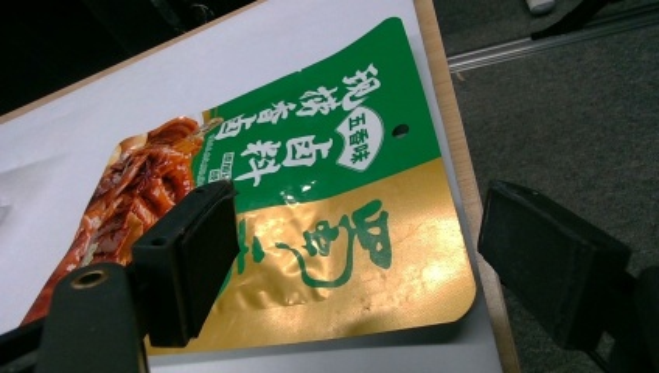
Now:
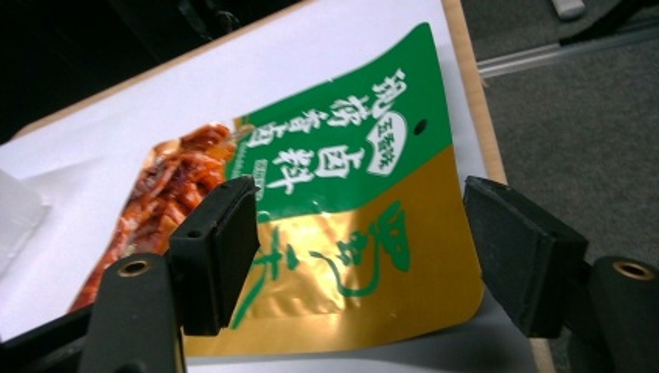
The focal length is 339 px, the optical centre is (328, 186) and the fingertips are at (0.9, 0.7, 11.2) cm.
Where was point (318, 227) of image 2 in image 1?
[283, 218]
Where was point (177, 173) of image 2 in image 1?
[144, 168]
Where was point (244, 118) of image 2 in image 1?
[213, 111]
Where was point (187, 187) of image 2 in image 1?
[153, 182]
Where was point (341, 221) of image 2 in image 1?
[307, 211]
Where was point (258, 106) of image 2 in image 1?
[227, 99]
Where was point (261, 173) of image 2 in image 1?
[228, 165]
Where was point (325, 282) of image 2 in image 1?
[291, 273]
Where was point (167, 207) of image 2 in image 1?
[132, 203]
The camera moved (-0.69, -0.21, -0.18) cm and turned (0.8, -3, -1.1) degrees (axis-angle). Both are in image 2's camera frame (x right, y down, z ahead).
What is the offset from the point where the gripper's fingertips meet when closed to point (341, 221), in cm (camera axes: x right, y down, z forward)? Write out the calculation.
Same point in image 1: (307, 211)
Lens distortion: small
With the camera's turn undone = (307, 211) rotated by (-0.8, 3, 1.1) degrees = (324, 215)
Parallax in x = 324 − 341 = -17 px
Pixels from centre = 324 − 328 = -4 px
Depth = (focal length × move right − pixels from centre × move ahead) ÷ parallax = (339 × (-0.69) − (-4) × (-0.18)) ÷ (-17) = (-233.91 − 0.72) ÷ (-17) = -234.63 ÷ (-17) = 13.8 cm
Right of the camera = (x − centre x) × depth ÷ focal length = (341 − 328) × 13.8 ÷ 339 = 0.5 cm
Down from the camera = (y − centre y) × depth ÷ focal length = (221 − 186) × 13.8 ÷ 339 = 1.4 cm
Offset = (right, down, depth) − fingertips = (0.5, 1.4, 13.8) − (0.9, 0.7, 11.2) = (-0.4, 0.7, 2.6) cm
Would the fingertips close on that exact spot? no
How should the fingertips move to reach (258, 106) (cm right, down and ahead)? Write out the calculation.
Same point in image 1: (227, 99)
Lens distortion: small
With the camera's turn undone = (227, 99) rotated by (-0.8, 3, 1.1) degrees = (248, 103)
Parallax in x = 248 − 258 = -10 px
Pixels from centre = 248 − 328 = -80 px
Depth = (focal length × move right − pixels from centre × move ahead) ÷ parallax = (339 × (-0.69) − (-80) × (-0.18)) ÷ (-10) = (-233.91 − 14.4) ÷ (-10) = -248.31 ÷ (-10) = 24.8 cm
Right of the camera = (x − centre x) × depth ÷ focal length = (258 − 328) × 24.8 ÷ 339 = -5.1 cm
Down from the camera = (y − centre y) × depth ÷ focal length = (106 − 186) × 24.8 ÷ 339 = -5.9 cm
Offset = (right, down, depth) − fingertips = (-5.1, -5.9, 24.8) − (0.9, 0.7, 11.2) = (-6.0, -6.6, 13.6) cm
Would the fingertips close on that exact spot? no
